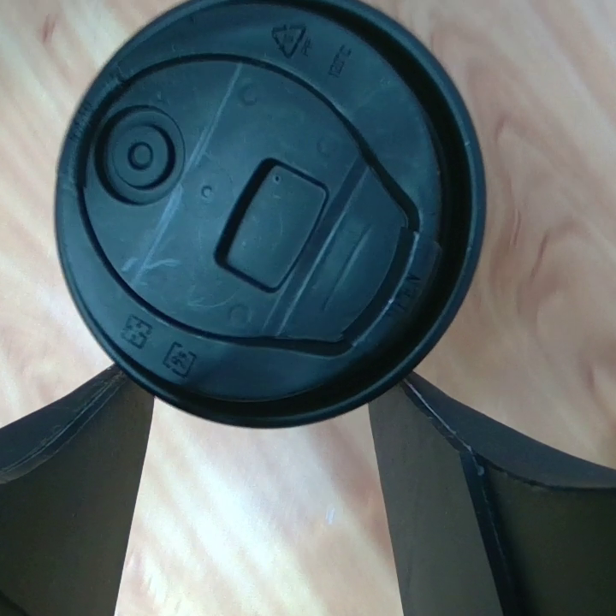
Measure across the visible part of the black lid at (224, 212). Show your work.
Real size ≈ 7.7 cm
Endpoints: (56, 212), (482, 212)
Size in the image = 482 - 56 = 426 px
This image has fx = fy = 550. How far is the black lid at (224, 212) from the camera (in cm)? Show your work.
Distance = focal length * real size / size in the image = 550 * 7.7 / 426 = 9.9 cm
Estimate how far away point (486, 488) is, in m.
0.070
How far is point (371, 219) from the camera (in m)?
0.096
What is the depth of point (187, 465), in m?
0.220
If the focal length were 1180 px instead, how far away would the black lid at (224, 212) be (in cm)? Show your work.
Distance = focal length * real size / size in the image = 1180 * 7.7 / 426 = 21.3 cm
